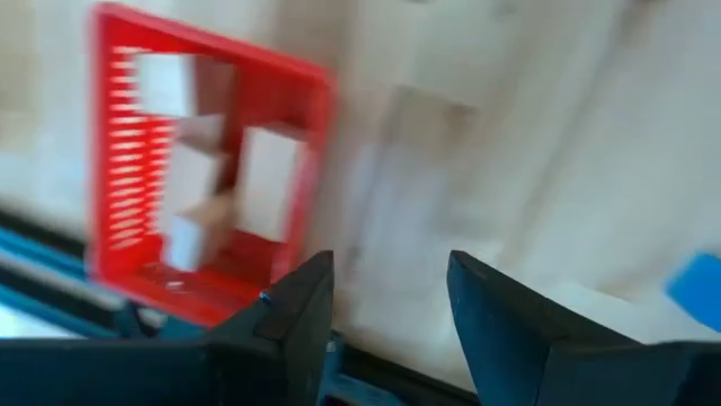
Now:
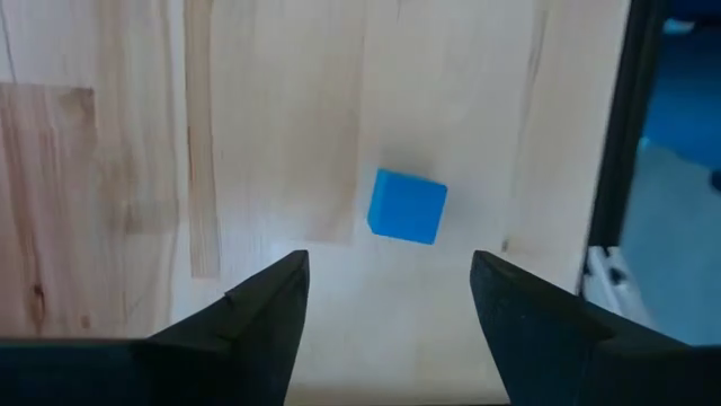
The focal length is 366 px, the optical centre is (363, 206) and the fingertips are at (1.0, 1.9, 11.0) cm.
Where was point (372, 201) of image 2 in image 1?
[675, 282]
